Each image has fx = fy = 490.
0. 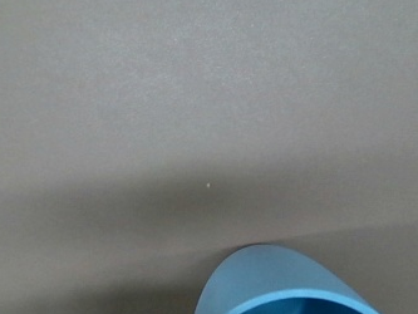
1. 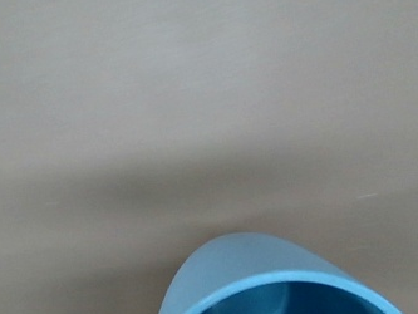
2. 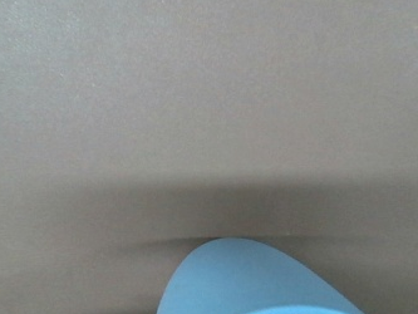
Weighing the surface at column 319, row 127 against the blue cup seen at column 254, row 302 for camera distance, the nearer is the blue cup seen at column 254, row 302.
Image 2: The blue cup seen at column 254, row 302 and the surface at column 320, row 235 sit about 0.107 metres from each other.
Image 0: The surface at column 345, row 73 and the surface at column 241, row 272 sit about 0.117 metres from each other.
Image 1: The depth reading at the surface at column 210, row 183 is 0.306 metres.
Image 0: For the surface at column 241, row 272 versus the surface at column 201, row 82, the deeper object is the surface at column 201, row 82.
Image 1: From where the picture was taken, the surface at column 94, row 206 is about 0.303 metres away.
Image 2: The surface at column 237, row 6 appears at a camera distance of 0.220 metres.
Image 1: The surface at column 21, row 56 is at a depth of 0.289 metres.
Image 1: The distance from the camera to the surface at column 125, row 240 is 0.307 metres.
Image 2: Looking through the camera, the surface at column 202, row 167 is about 0.226 metres away.
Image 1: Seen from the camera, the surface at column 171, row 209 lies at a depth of 0.306 metres.
